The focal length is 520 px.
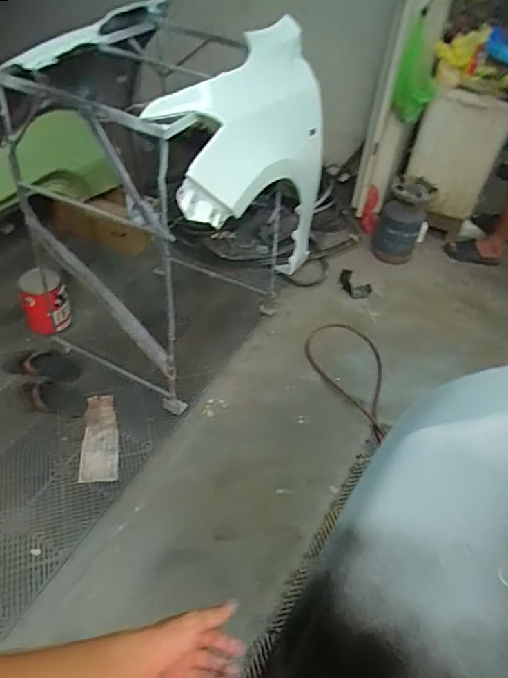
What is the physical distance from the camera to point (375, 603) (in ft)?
1.759

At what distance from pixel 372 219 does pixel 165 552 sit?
192.6cm

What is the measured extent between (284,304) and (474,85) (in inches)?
47.18

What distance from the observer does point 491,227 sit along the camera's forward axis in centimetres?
251.0

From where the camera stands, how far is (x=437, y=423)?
2.293ft

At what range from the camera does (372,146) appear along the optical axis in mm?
2427

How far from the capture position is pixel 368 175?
251.1cm

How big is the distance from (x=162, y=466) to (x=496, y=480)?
3.815 feet

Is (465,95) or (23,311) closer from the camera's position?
(23,311)

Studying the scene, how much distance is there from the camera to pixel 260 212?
221.6 cm

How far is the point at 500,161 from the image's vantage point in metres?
2.280

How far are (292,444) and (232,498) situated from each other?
308 millimetres

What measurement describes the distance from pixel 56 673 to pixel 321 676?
25.9 cm

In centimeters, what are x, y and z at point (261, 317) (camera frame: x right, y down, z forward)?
(3.0, -8.9, 214.1)

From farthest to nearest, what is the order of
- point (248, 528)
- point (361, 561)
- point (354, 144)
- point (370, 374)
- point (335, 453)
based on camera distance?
point (354, 144), point (370, 374), point (335, 453), point (248, 528), point (361, 561)

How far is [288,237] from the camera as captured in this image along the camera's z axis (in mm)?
2158

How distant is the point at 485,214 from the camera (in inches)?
96.75

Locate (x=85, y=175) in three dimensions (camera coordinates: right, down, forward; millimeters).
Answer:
(-645, -624, 1995)

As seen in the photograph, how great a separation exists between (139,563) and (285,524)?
438 mm

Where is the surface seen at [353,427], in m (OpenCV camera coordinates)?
(0.351, 0.310, 1.840)

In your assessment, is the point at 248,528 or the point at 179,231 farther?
the point at 179,231

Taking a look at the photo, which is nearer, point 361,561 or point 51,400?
point 361,561

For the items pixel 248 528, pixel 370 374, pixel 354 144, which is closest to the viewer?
pixel 248 528
